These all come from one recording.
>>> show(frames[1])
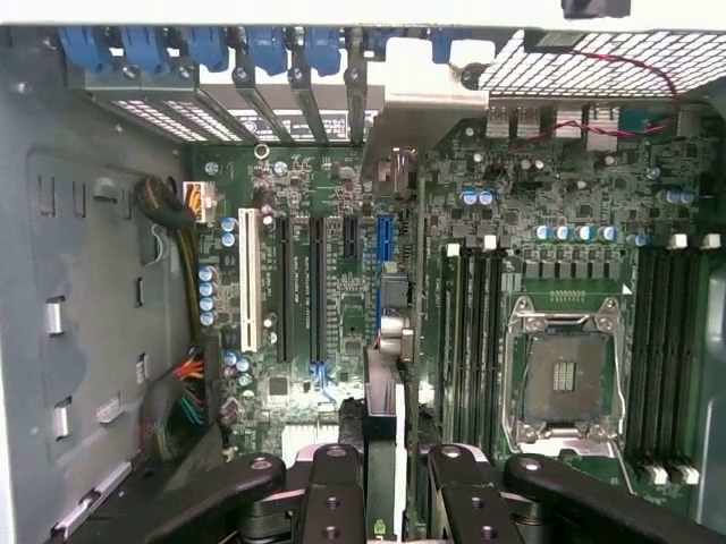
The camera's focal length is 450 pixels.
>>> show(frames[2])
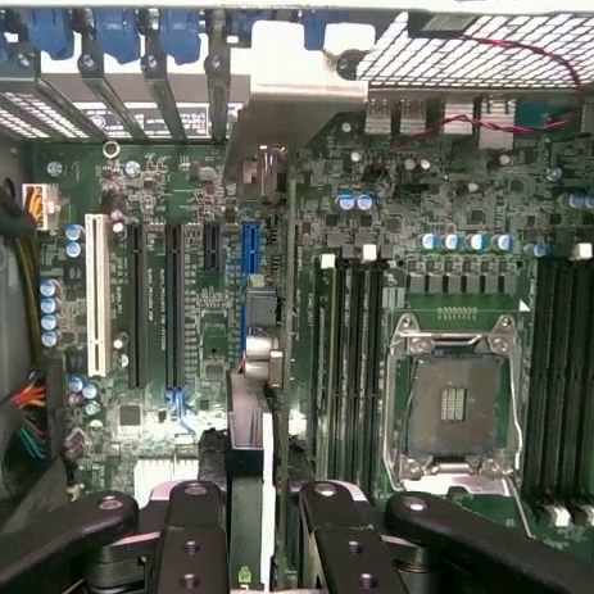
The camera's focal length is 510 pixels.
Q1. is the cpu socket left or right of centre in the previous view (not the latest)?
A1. Right.

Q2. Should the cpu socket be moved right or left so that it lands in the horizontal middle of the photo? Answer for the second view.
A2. Left.

